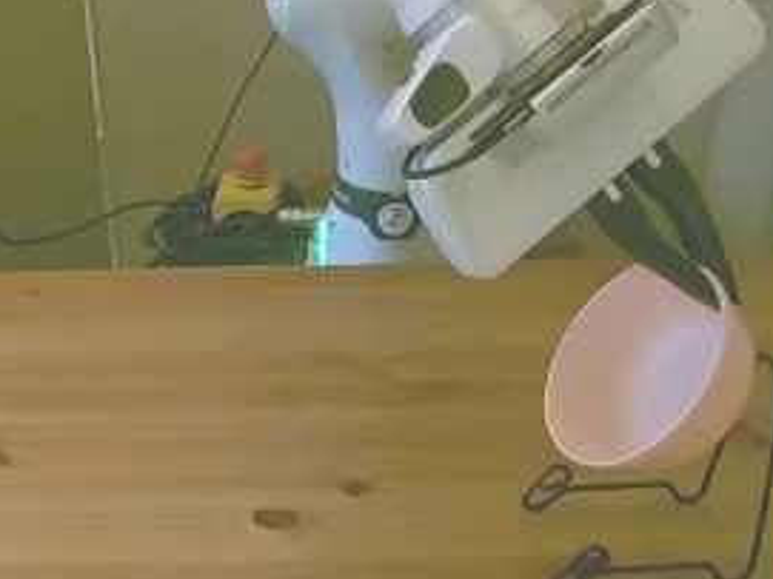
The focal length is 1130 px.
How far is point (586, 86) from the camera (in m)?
0.586
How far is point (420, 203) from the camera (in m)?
0.591
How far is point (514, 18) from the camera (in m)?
0.554
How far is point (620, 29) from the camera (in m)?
0.580
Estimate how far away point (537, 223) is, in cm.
59.2
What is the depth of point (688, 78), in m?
0.583
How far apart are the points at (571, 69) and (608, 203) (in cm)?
7.3
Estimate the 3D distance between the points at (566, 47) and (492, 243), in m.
0.104
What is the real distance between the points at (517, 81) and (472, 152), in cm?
4.2
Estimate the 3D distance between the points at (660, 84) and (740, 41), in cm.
4.5
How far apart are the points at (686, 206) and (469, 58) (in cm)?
14.5
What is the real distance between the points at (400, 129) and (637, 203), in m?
0.136
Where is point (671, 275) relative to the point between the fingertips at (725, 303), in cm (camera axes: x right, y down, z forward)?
-3.2, -1.5, -0.6
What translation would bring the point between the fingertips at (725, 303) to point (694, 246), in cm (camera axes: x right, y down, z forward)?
-2.3, -3.0, -1.5
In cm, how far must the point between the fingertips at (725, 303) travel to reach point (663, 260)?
4.8
